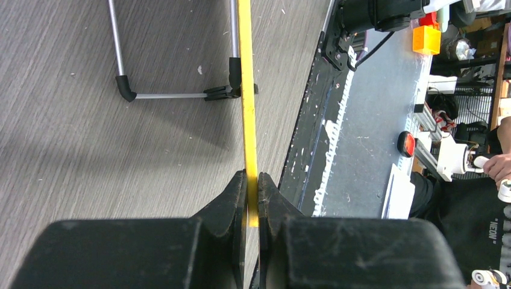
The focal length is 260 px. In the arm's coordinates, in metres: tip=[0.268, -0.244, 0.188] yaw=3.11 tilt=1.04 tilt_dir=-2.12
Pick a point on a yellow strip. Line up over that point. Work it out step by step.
Yellow strip: at (250, 185)
Where the gripper would land: (148, 159)
Gap right in the picture ≈ -0.019 m (measured parallel to the ground, though from here the point appears right of the landing spot)
Gap up in the picture ≈ 0.000 m
Picture right, in the arm's axes = (cos(yaw), sin(yaw)) = (cos(3.11), sin(3.11)) = (-1.000, 0.032)
Picture up, in the arm's axes = (-sin(yaw), cos(yaw)) = (-0.032, -1.000)
Move = gap right * picture right + gap up * picture up = -0.019 * (-1.000, 0.032) + 0.000 * (-0.032, -1.000) = (0.019, -0.001) m
Goal = tip + move = (0.268, -0.244) + (0.019, -0.001) = (0.287, -0.245) m
Length of the move = sqrt(0.019^2 + (-0.001)^2) = 0.019 m
Lined up to begin with (within 0.02 m)? 0.019 < 0.02, so yes
